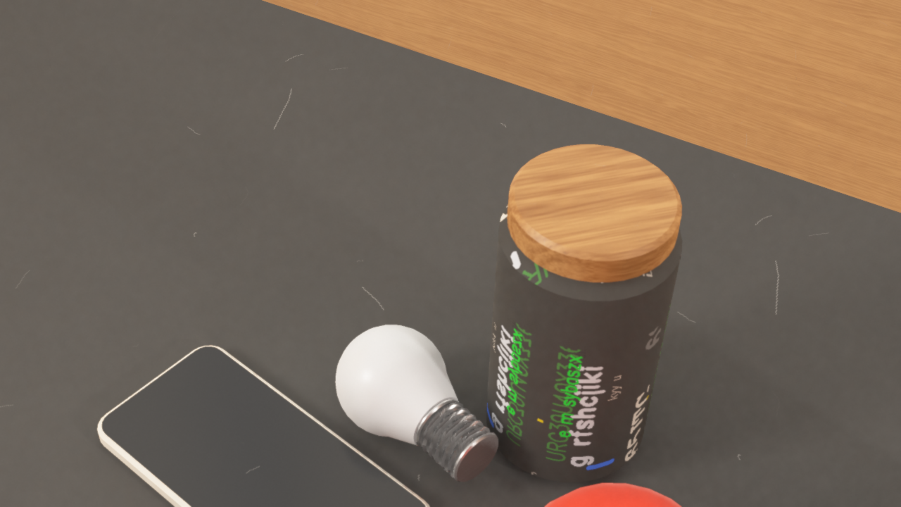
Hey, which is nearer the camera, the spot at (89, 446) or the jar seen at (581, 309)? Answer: jar seen at (581, 309)
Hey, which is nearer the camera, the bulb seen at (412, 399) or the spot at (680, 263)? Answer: bulb seen at (412, 399)
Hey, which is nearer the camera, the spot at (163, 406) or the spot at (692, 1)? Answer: spot at (163, 406)
